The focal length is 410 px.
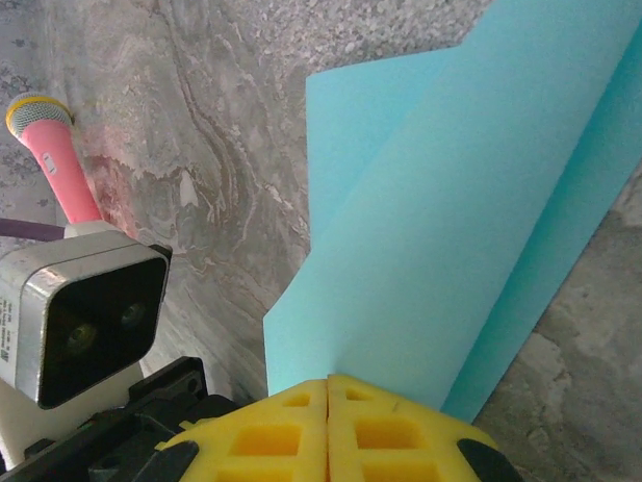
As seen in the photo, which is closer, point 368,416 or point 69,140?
point 368,416

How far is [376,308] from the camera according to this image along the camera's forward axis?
80 mm

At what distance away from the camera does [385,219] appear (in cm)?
8.0

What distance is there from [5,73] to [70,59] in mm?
314

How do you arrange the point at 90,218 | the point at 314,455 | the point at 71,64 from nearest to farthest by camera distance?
1. the point at 314,455
2. the point at 90,218
3. the point at 71,64

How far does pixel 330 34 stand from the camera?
0.107m

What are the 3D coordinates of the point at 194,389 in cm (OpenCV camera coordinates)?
(-5.7, 6.7, 18.2)

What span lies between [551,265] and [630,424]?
0.094ft

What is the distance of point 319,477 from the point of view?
0.055 metres

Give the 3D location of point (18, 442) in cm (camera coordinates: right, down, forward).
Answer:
(-9.6, 6.4, 12.8)

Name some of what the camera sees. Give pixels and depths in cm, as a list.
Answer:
- pink marker pen (54, 148): 36.0 cm

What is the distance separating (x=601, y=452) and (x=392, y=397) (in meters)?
0.036

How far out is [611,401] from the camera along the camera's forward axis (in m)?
0.067

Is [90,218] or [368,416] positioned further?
[90,218]

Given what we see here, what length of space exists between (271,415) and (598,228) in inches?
2.51

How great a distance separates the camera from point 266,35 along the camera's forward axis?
0.129 m

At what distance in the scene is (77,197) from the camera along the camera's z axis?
1.125 ft

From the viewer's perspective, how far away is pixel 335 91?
0.349ft
